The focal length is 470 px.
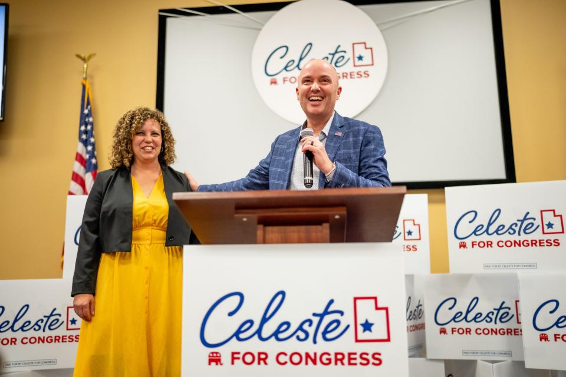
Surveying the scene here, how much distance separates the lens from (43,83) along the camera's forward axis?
3.84m

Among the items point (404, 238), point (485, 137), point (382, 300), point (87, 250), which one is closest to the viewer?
point (382, 300)

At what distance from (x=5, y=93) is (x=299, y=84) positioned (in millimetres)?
2801

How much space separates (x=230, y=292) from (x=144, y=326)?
3.65 ft

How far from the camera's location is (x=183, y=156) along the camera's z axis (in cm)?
360

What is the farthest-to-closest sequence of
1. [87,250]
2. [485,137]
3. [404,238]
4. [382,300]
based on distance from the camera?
[485,137] → [404,238] → [87,250] → [382,300]

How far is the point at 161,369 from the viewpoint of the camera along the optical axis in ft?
6.82

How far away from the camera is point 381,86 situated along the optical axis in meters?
3.49

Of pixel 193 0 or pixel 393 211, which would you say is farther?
pixel 193 0

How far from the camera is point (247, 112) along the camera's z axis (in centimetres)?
361

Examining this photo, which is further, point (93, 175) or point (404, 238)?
point (93, 175)

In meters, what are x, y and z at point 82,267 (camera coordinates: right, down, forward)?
(-0.92, 0.36, 2.15)

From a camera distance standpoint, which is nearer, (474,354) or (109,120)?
(474,354)

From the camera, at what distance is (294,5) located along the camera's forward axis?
3.67 metres

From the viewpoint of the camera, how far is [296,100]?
355cm

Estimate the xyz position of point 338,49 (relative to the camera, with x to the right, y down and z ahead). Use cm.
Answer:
(42, -105, 358)

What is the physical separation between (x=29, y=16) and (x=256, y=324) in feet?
12.8

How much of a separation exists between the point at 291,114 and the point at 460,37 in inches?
54.1

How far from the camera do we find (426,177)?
3342 mm

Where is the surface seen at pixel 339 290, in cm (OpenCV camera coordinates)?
(14, 25, 115)

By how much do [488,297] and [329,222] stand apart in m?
1.50

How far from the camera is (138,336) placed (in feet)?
6.83

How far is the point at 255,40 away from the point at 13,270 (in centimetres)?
258
